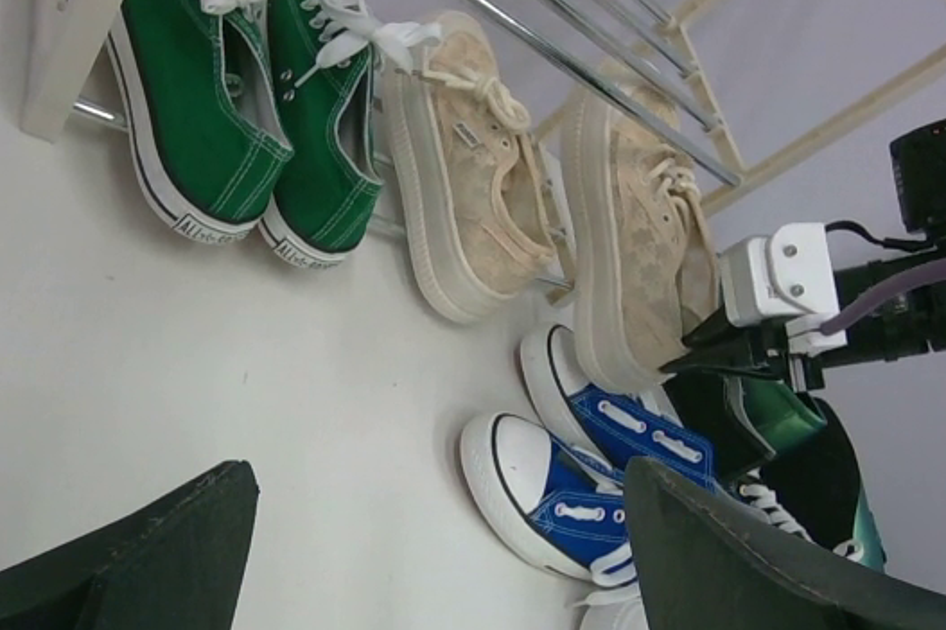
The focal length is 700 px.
Considering the location of the blue sneaker at pixel 550,498, what displacement along the camera's left/right, up/down and forward/back would the beige sneaker at pixel 469,166 need to reach it? Use inches. Round it. right: 2 inches; down: 9 inches; back: 0 inches
Is the green sneaker at pixel 185,36 farther than 7 inches from the gripper's fingertips by straight-line distance? Yes or no? yes
